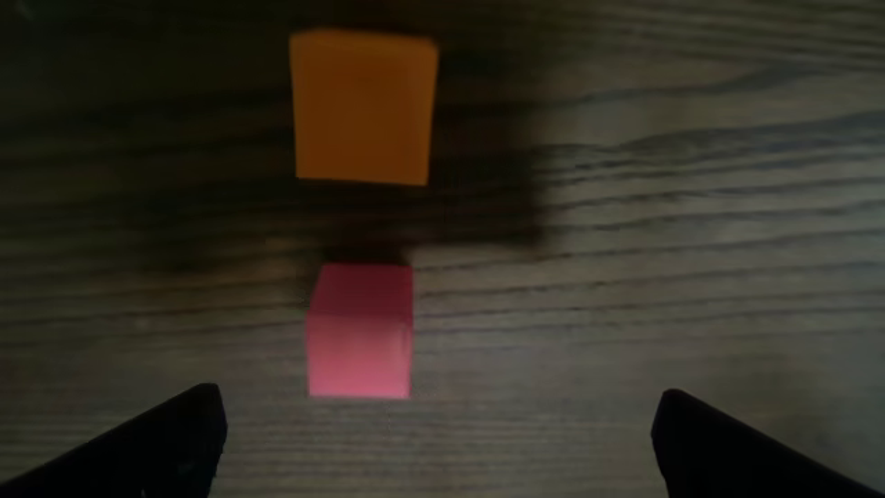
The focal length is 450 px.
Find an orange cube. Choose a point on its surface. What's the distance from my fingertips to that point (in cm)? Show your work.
Where the fingertips would meet: pixel (433, 416), depth ≈ 9.6 cm
Orange cube: pixel (364, 74), depth ≈ 8.0 cm
Forward = object depth − fingertip depth = 8.0 − 9.6 = -1.6 cm
Right of the fingertips ≈ -1.3 cm
Down from the fingertips ≈ -6.7 cm
Distance = √(forward² + right² + down²) = √((-1.6)² + (-1.3)² + (-6.7)²) = 7.0 cm
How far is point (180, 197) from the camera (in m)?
0.116
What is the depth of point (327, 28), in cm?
9.9
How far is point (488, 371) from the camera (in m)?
0.150
